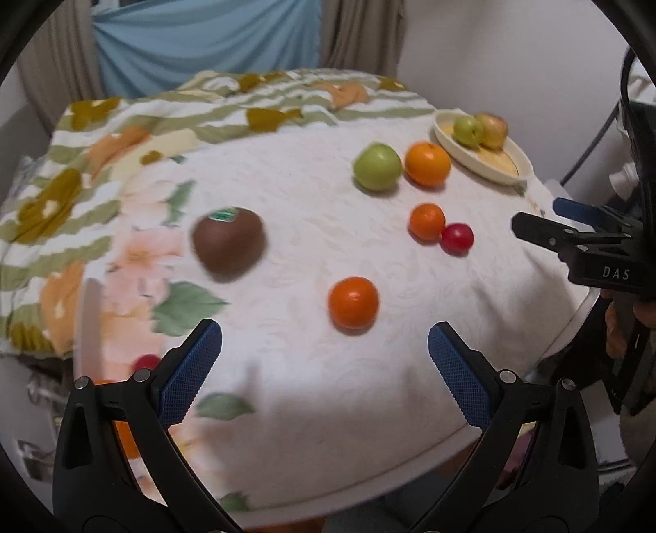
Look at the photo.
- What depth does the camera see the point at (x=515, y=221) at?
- 5.5 inches
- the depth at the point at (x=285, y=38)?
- 42.1 inches
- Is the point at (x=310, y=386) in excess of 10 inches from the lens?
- No
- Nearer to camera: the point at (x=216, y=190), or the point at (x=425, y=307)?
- The point at (x=425, y=307)
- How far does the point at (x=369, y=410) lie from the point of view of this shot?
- 5.8 inches
